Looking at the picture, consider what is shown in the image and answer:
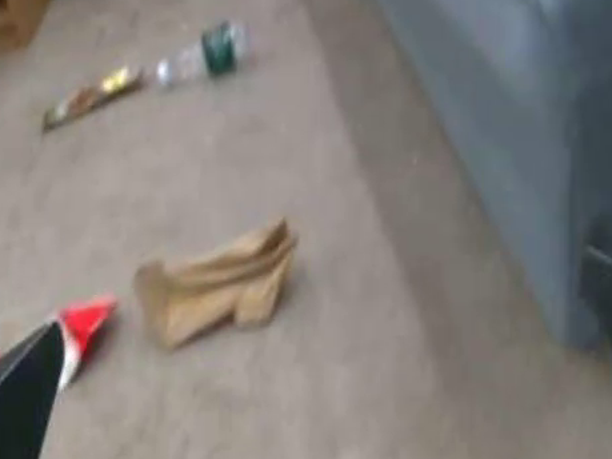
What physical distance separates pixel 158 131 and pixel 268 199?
30.6cm

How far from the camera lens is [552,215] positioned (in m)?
0.55

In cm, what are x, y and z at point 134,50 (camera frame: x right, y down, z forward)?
(-37.3, -29.2, 139.2)

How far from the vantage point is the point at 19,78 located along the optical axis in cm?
141.9

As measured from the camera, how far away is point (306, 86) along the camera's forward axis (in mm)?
1113

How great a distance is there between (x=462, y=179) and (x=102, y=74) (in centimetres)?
82.1

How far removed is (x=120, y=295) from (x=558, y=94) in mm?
561

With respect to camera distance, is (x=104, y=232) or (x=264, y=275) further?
(x=104, y=232)

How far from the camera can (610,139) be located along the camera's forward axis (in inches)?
18.70

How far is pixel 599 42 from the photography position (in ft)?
1.47

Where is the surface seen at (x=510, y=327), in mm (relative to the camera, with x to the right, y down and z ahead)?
(205, 73, 671)

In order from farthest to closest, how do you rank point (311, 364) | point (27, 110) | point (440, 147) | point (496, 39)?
1. point (27, 110)
2. point (440, 147)
3. point (311, 364)
4. point (496, 39)

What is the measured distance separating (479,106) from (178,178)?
0.50 metres

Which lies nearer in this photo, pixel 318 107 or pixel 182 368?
pixel 182 368

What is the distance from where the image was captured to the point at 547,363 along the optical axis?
24.90 inches

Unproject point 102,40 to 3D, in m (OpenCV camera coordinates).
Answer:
(-0.469, -0.326, 1.471)

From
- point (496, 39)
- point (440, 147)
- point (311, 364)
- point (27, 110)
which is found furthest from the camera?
point (27, 110)

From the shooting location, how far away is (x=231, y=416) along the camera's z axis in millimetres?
658

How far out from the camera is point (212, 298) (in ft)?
2.43

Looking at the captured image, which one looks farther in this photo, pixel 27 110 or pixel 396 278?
pixel 27 110

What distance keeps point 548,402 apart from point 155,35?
1087 mm

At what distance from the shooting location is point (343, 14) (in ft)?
4.25

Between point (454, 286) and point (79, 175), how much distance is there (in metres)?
0.64
